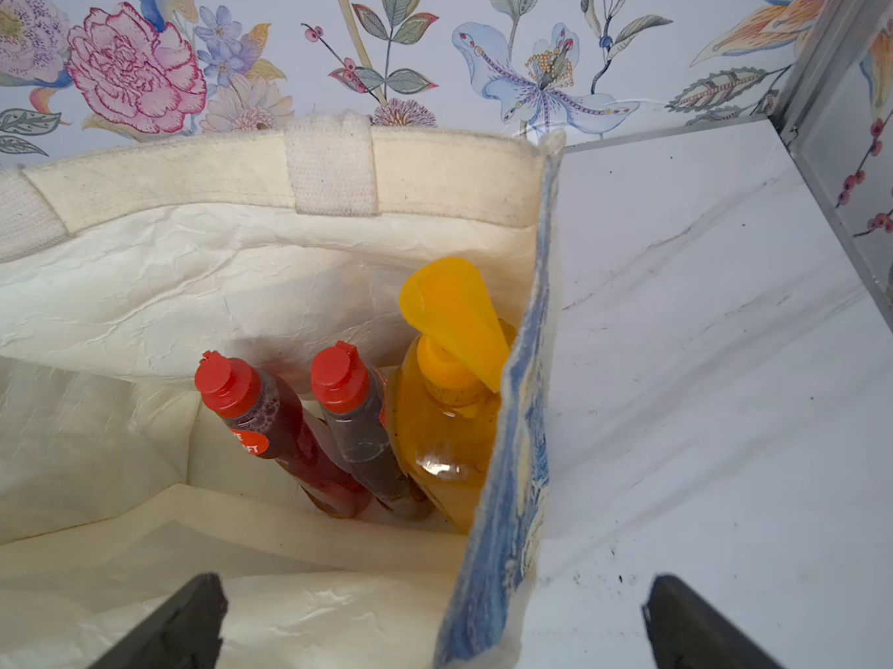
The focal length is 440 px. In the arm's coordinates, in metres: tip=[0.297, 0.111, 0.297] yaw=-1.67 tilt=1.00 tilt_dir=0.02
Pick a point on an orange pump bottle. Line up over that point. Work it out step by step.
Orange pump bottle: at (447, 413)
Going straight down, the gripper lands at: (501, 623)
Gap right in the image: about -0.010 m
Gap up in the image: about 0.079 m
Image right, in the arm's axes = (cos(yaw), sin(yaw)) = (cos(-1.67), sin(-1.67)) = (-0.099, -0.995)
Image up, in the arm's axes = (-sin(yaw), cos(yaw)) = (0.995, -0.099)
Move = gap right * image right + gap up * image up = -0.010 * (-0.099, -0.995) + 0.079 * (0.995, -0.099) = (0.080, 0.002) m
Goal = tip + move = (0.297, 0.111) + (0.080, 0.002) = (0.377, 0.113) m
Length of the move = sqrt(0.080^2 + 0.002^2) = 0.080 m
Already lined up (within 0.02 m)? 0.080 >= 0.02, so no
